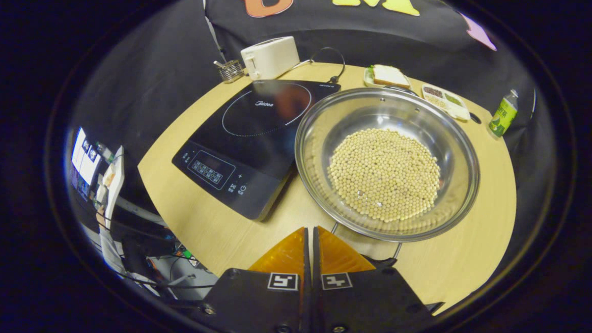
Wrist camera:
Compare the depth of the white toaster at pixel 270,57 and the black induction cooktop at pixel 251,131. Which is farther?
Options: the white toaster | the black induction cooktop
the white toaster
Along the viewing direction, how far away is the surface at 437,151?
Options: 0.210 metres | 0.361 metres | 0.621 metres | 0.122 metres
0.210 metres
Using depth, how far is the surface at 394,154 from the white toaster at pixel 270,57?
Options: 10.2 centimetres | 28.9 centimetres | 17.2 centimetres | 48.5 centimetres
48.5 centimetres
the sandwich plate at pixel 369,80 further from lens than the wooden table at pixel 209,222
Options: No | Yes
Yes
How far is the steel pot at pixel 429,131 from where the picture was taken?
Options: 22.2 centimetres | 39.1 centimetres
22.2 centimetres
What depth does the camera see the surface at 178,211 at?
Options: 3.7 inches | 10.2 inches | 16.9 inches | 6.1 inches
10.2 inches
